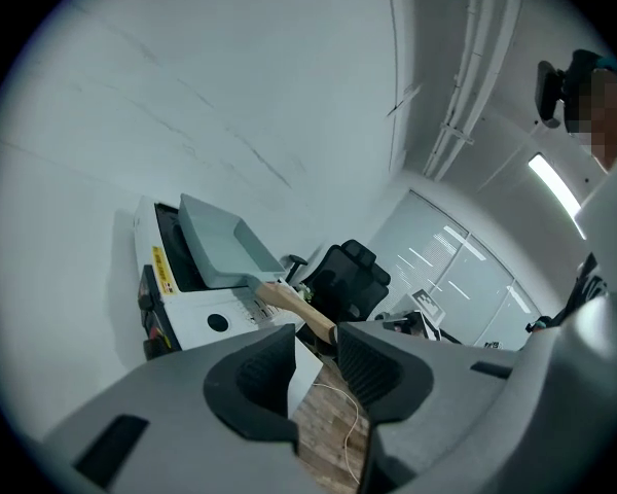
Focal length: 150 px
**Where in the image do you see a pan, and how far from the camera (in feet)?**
[217, 249], 1 foot

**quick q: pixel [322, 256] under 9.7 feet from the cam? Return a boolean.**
True

